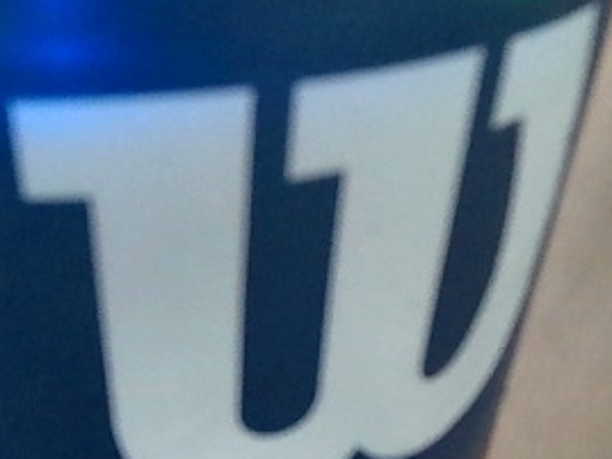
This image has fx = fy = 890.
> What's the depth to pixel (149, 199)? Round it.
0.04 m
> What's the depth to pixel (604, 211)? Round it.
0.38 m
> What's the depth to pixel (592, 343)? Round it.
0.35 m
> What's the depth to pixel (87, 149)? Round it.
0.04 m
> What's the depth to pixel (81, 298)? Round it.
0.05 m
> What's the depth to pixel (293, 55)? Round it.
0.04 m
